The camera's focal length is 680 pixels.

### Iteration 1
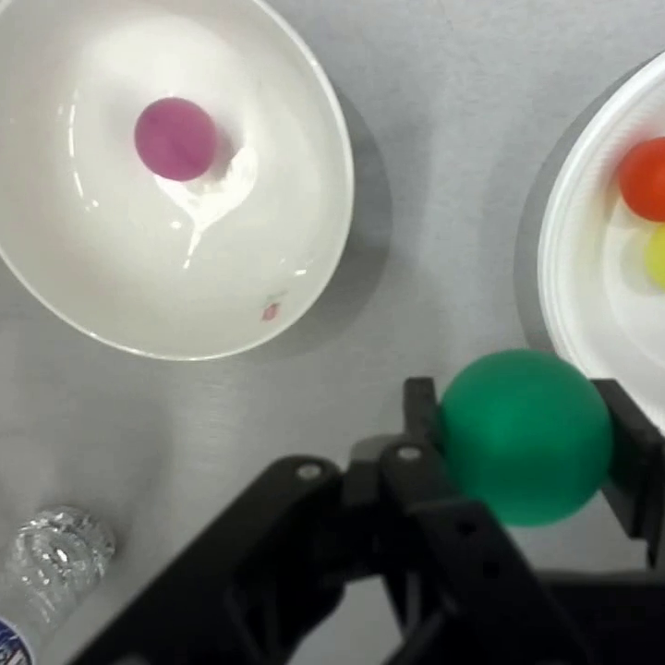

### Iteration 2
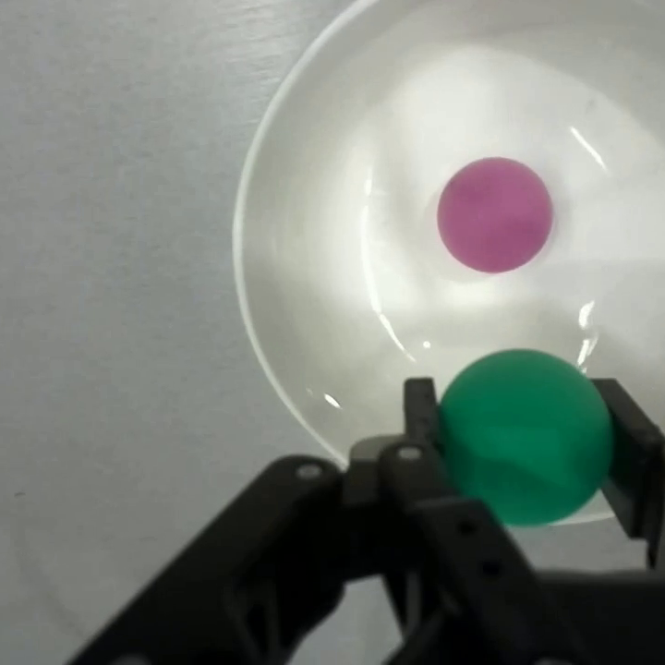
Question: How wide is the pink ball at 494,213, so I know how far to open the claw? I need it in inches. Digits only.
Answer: 1.5

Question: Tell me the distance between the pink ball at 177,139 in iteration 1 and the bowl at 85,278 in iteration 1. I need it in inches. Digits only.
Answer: 3.3

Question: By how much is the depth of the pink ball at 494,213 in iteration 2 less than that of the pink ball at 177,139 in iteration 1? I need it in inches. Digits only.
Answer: 3.8

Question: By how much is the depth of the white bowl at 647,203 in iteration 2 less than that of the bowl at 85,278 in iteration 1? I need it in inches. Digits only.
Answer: 3.9

